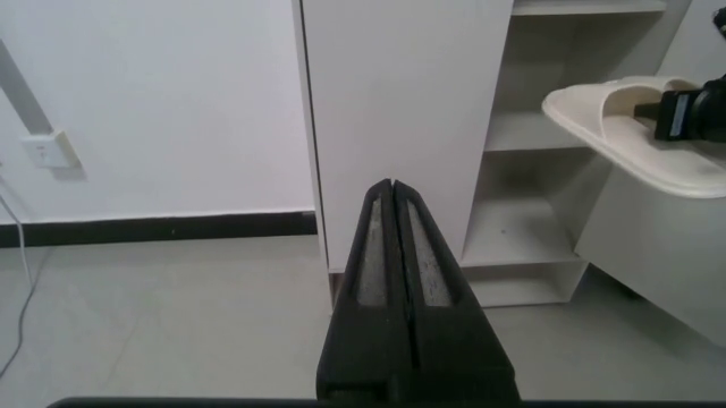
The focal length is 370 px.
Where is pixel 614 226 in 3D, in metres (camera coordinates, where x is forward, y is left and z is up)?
(0.558, -0.390, -0.026)

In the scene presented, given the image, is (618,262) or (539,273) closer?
(618,262)

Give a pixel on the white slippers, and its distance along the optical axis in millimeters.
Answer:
[635, 125], 341 millimeters

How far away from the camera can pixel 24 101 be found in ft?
2.123

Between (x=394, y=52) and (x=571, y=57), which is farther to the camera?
(x=571, y=57)

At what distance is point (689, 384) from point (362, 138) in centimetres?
68.5

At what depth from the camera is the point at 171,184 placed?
0.763 m

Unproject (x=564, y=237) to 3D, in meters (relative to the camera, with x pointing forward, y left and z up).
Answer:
(0.672, -0.375, -0.052)

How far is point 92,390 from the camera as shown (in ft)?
1.944

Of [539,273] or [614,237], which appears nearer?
[614,237]

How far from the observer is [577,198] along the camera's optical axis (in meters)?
0.636

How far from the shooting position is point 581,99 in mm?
361

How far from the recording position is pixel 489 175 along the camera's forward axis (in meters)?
0.789

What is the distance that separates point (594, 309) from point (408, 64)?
0.620 meters

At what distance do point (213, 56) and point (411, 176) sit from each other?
1.340 ft

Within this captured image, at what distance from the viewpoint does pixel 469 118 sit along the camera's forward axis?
0.461m

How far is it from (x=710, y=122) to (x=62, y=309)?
989 millimetres

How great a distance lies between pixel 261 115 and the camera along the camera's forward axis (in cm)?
69.2
